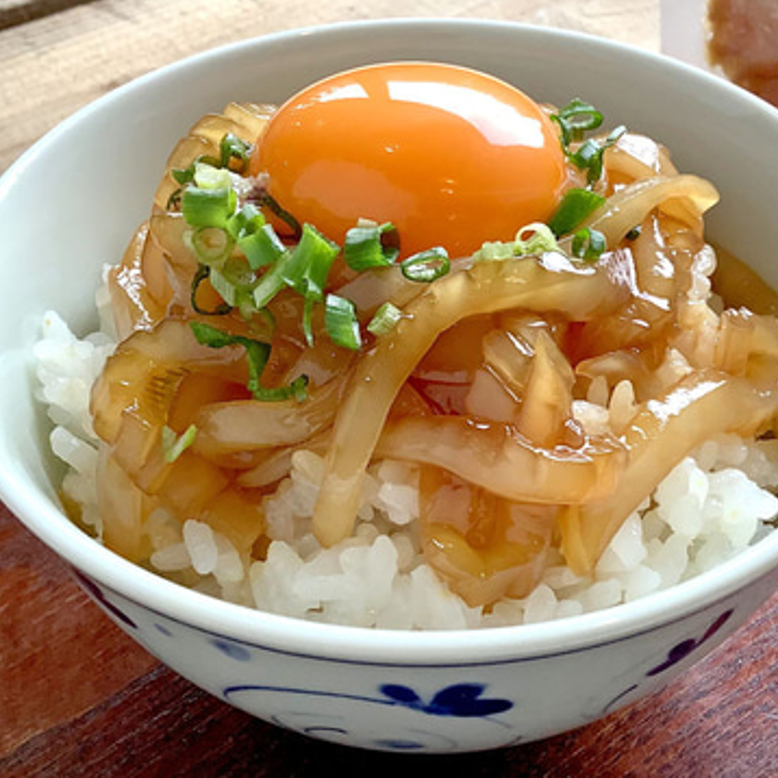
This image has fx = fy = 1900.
The marinated squid topping near (431, 324) lies at a distance from the rice bowl rim near (431, 644) of about 1.9 inches.
Measured along its longest side, the raw egg yolk near (416, 155) is about 1.7 inches.
From the look of it, the rice bowl rim near (431, 644) is 8.6 inches from the camera.
